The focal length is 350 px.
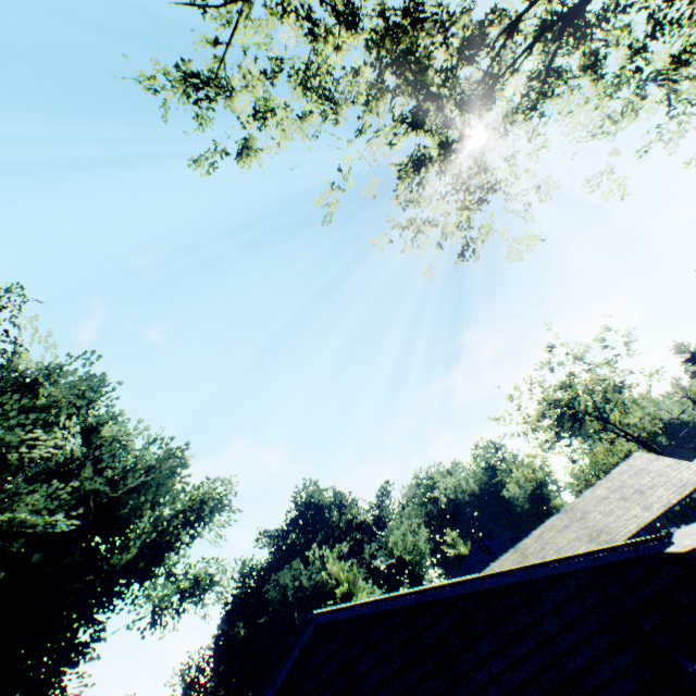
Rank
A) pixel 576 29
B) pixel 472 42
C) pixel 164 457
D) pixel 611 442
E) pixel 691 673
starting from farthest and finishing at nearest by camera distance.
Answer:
pixel 611 442, pixel 164 457, pixel 576 29, pixel 472 42, pixel 691 673

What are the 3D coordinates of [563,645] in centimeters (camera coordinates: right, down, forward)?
(359, 494, 578)

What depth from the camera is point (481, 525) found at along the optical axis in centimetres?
7506

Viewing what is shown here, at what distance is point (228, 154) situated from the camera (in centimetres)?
1216

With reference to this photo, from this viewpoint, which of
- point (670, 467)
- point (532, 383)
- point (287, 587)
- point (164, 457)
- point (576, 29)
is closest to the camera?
point (576, 29)

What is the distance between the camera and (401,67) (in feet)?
30.2

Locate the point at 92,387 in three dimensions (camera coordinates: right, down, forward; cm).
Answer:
(-1997, 311, 2725)

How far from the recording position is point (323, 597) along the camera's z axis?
37781 millimetres

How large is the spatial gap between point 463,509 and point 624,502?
2890 inches

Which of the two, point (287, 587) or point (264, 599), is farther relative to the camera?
point (264, 599)

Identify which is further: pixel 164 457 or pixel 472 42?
pixel 164 457

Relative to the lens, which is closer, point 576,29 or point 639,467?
point 576,29

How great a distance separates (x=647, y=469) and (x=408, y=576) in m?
38.3

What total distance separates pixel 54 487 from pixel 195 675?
29101mm

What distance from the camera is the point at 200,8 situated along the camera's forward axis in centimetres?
821

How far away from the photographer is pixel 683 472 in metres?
13.6

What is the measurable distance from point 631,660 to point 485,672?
2.27m

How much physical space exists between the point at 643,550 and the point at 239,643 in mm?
42185

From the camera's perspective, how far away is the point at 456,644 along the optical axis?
6.50m

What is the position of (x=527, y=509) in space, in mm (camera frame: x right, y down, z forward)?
(40535, 36371, 78375)

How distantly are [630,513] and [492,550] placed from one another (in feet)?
81.9

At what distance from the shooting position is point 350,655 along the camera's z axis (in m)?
7.29

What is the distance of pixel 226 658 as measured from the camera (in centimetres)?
3594
